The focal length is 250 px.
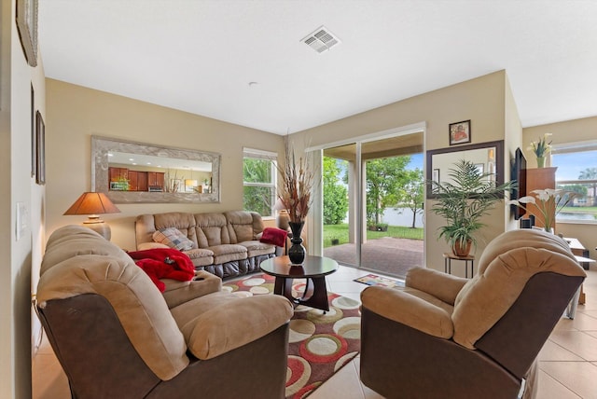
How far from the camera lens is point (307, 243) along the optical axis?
5250mm

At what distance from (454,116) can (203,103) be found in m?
3.49

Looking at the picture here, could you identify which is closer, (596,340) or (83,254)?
(83,254)

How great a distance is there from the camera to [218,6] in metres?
1.89

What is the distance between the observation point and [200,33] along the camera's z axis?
2180 millimetres

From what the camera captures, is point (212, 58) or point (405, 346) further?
point (212, 58)

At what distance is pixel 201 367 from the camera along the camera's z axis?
3.30 ft

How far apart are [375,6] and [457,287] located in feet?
7.00

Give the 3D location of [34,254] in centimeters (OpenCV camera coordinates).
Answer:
(-181, 38, 171)

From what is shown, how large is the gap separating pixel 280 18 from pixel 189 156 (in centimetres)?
285

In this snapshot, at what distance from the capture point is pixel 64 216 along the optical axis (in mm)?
3164

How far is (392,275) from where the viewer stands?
385cm

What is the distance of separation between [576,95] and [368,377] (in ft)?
15.7

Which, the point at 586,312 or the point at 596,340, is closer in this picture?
the point at 596,340

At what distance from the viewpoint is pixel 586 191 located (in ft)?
15.0

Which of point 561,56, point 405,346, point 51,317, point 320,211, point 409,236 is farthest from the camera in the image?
point 320,211

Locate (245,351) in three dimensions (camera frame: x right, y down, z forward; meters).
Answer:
(-0.24, 0.69, 1.13)

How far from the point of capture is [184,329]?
115cm

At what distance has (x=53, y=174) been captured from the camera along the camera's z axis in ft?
10.0

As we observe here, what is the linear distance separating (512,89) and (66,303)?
4.62 meters

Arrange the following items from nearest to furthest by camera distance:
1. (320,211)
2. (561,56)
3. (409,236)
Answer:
(561,56) < (409,236) < (320,211)

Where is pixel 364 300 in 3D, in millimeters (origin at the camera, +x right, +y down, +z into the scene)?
(381, 586, 1448)

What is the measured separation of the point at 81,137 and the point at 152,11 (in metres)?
2.22
